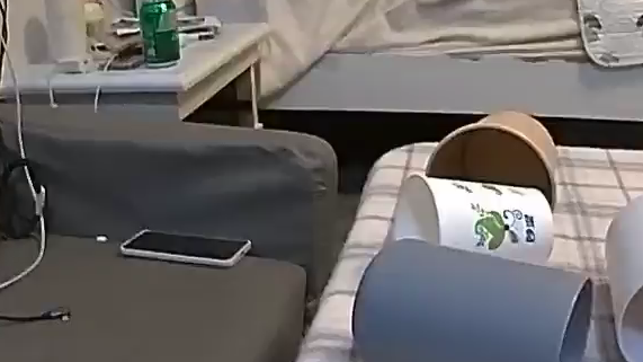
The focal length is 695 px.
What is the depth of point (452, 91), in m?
1.561
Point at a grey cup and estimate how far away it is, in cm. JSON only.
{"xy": [471, 346], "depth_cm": 29.4}
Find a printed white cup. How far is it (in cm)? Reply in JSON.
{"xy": [482, 222], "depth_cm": 39.4}
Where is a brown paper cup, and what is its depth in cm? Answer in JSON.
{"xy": [496, 147], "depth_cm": 45.4}
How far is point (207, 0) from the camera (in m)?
1.582
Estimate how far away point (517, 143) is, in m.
0.448
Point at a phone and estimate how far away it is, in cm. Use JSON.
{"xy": [186, 248], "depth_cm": 86.4}
